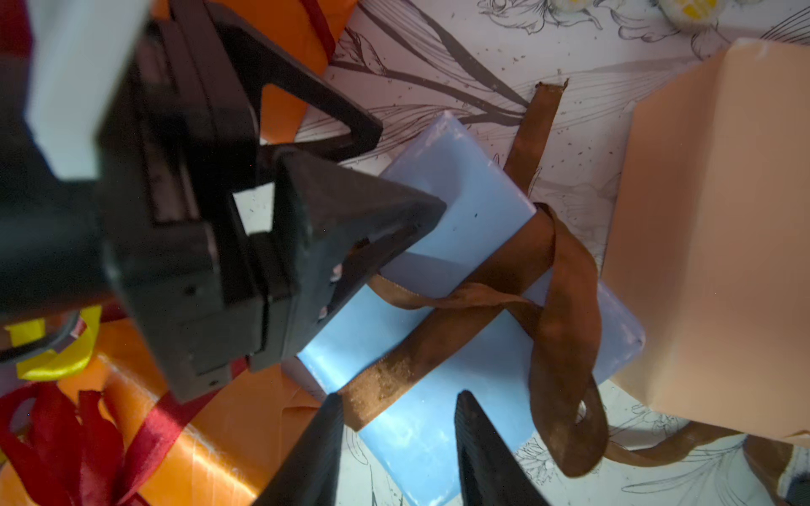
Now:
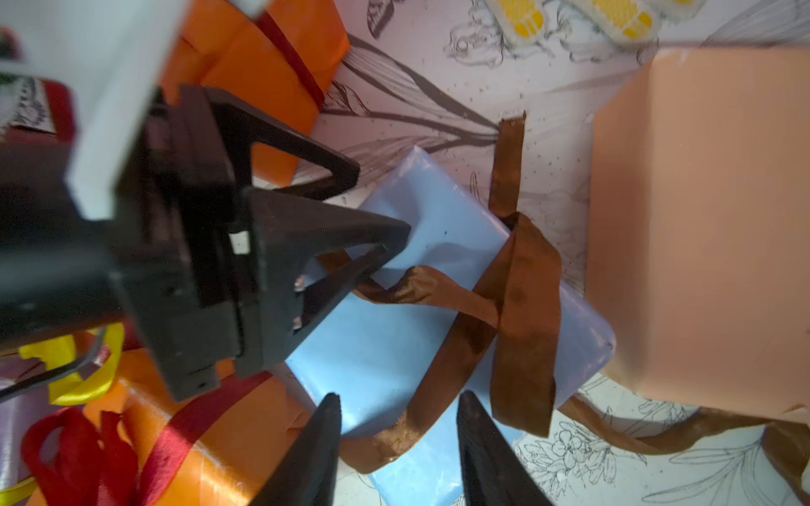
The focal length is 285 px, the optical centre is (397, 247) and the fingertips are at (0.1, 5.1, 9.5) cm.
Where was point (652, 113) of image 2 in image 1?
[718, 113]
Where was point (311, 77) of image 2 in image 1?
[323, 20]
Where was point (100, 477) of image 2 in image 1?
[81, 455]
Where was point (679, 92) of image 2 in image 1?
[753, 93]
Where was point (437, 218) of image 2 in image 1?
[470, 198]
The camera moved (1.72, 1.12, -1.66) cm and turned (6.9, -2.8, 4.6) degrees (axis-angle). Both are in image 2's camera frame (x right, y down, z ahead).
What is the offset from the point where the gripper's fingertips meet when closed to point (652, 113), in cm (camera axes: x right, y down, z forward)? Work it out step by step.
In image 1: (718, 113)
Lens distortion: small
Without the rotation = (718, 113) rotated by (-6.9, 2.8, -4.6) degrees = (722, 121)
Shift in x = 722 - 652 = 70 px
Pixels from centre = 722 - 397 = 325 px
Depth = (focal length * move right - pixels from centre * move ahead) / shift = (285 * 1.72 - 325 * (-1.66)) / 70 = (490.2 - (-539.5)) / 70 = 1029.7 / 70 = 14.7 cm
Right of the camera ≈ 13.2 cm
Down from the camera ≈ -6.5 cm
Offset = (right, down, depth) - fingertips = (13.2, -6.5, 14.7) - (0.1, 5.1, 9.5) = (13.1, -11.6, 5.2) cm
Would closing now pinch that exact spot? no
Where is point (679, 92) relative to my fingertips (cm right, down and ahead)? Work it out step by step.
In image 1: (753, 93)
Lens distortion: small
Without the rotation = (753, 93) rotated by (-6.9, 2.8, -4.6) degrees = (754, 99)
Shift in x = 754 - 679 = 75 px
Pixels from centre = 754 - 397 = 357 px
Depth = (focal length * move right - pixels from centre * move ahead) / shift = (285 * 1.72 - 357 * (-1.66)) / 75 = (490.2 - (-592.62)) / 75 = 1082.82 / 75 = 14.4 cm
Right of the camera ≈ 14.3 cm
Down from the camera ≈ -7.3 cm
Offset = (right, down, depth) - fingertips = (14.3, -7.3, 14.4) - (0.1, 5.1, 9.5) = (14.2, -12.4, 4.9) cm
Would closing now pinch that exact spot? no
